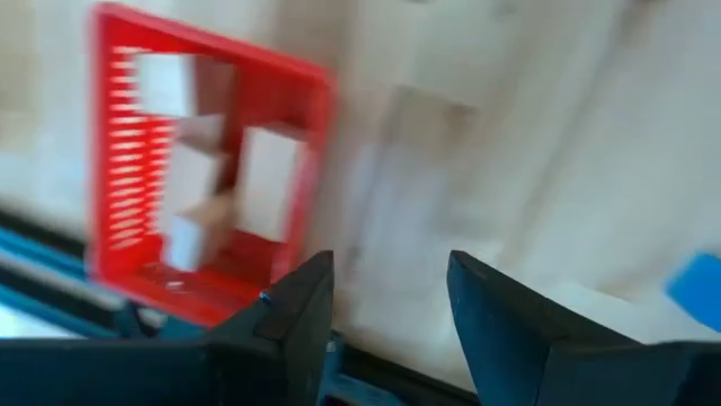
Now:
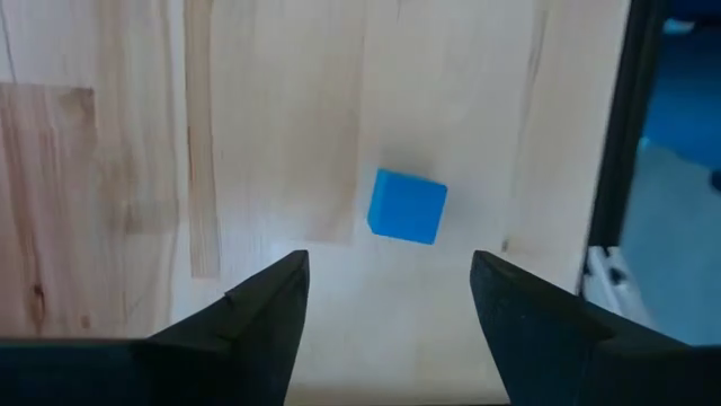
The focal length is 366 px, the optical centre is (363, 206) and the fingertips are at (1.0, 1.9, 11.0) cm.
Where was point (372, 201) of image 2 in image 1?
[675, 282]
